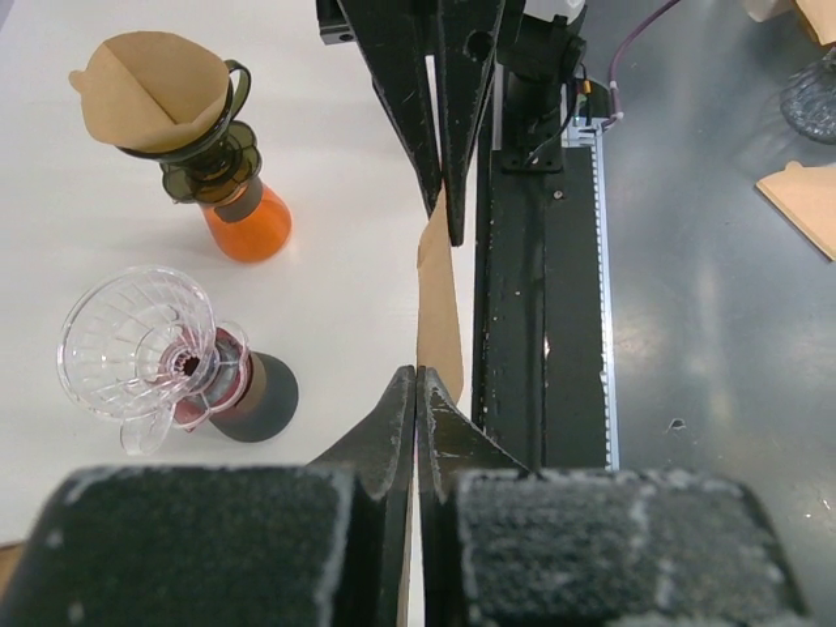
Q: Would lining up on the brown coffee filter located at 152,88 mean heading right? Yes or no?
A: no
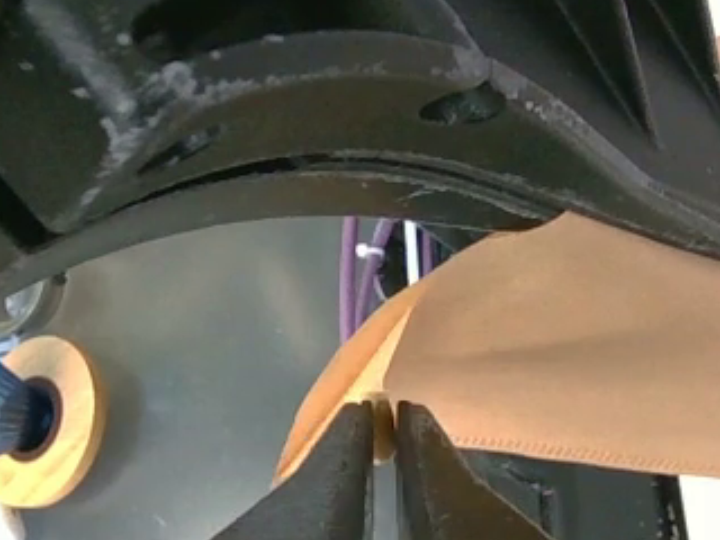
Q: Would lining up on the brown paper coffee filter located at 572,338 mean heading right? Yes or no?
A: yes
